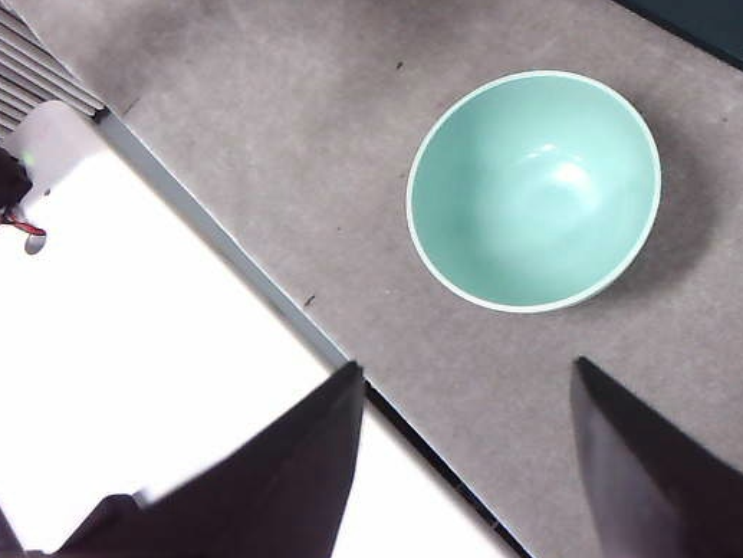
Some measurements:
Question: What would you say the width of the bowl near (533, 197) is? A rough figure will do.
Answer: About 12 cm.

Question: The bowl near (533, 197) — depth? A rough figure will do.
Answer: About 36 cm.

